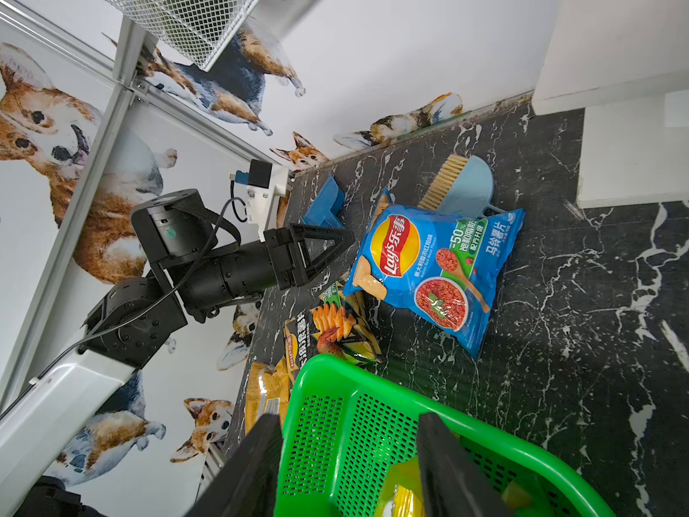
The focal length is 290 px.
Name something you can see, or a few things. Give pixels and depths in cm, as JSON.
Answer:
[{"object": "green basket", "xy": [507, 438], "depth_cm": 23.1}]

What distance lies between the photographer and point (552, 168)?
1.164 ft

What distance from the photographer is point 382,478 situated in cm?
39.5

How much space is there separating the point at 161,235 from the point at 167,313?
0.078m

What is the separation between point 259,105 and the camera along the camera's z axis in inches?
24.94

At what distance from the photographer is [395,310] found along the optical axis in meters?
0.466

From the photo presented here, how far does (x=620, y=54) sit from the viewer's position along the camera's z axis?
0.630ft

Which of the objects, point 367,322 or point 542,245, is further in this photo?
point 367,322

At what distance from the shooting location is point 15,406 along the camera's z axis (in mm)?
289

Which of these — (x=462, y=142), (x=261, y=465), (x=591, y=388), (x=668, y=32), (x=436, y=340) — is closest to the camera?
(x=261, y=465)

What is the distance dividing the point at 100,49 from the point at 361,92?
52.8cm

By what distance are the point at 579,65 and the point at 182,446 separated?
0.966 meters

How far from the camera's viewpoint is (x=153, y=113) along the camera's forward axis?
0.679m

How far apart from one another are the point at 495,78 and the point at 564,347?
0.365m

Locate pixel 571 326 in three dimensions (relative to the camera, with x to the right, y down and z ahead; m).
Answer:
(0.238, 0.066, 0.298)

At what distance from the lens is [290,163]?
0.849 meters

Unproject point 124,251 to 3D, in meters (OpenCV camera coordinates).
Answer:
(-0.485, -0.014, 0.647)

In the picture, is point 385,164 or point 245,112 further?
point 245,112
